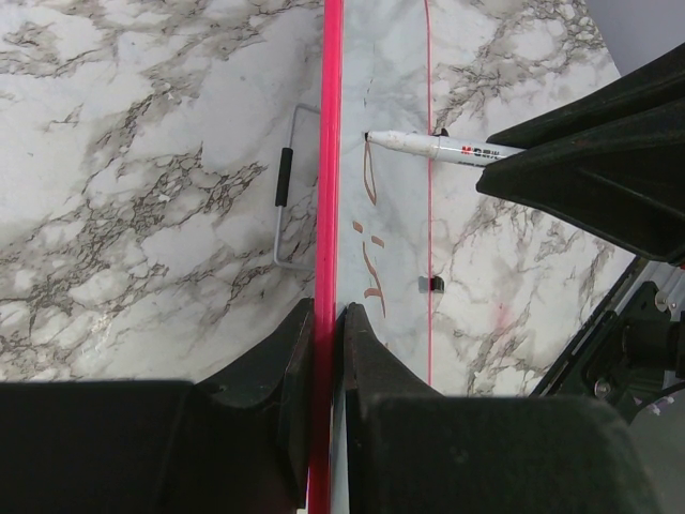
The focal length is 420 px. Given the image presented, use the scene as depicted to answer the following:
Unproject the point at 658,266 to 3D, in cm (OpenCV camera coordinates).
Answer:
(46.8, 0.6, 61.9)

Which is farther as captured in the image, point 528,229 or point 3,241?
point 528,229

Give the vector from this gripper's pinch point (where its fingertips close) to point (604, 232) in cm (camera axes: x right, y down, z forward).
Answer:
(11.2, -3.1, 2.0)

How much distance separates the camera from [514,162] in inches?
6.38

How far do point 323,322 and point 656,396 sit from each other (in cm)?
65.4

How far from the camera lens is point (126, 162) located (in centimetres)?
32.8

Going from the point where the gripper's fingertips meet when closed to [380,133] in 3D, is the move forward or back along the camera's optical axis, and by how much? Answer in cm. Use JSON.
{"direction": "forward", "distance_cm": 2.6}

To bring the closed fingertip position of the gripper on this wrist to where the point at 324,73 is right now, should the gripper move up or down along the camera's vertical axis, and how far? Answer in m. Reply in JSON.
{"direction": "up", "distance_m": 0.081}

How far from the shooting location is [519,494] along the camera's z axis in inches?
1.17

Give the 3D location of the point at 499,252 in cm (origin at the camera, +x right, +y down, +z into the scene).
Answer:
(17.9, -1.2, 48.6)

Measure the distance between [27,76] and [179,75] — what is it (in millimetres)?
106

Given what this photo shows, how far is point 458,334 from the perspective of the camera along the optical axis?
0.45 m

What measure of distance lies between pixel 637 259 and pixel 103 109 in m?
0.68

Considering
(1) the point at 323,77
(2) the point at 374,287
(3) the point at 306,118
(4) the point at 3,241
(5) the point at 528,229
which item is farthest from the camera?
(5) the point at 528,229

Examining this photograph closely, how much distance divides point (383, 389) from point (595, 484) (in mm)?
50

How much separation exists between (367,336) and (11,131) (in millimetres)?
329

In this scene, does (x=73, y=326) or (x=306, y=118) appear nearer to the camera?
(x=73, y=326)

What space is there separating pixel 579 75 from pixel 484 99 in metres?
0.19

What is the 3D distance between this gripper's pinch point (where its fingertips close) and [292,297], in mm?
231

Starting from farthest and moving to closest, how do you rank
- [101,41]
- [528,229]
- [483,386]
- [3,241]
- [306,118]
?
[528,229]
[483,386]
[306,118]
[101,41]
[3,241]

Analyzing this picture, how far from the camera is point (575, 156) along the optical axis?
5.92 inches

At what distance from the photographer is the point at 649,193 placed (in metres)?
0.15

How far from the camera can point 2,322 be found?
0.29 m

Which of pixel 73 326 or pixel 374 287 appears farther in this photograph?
pixel 73 326

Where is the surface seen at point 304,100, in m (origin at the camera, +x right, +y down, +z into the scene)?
(-0.039, -0.154, 0.398)

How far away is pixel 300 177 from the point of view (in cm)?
38.9

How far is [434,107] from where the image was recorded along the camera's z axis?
463 millimetres
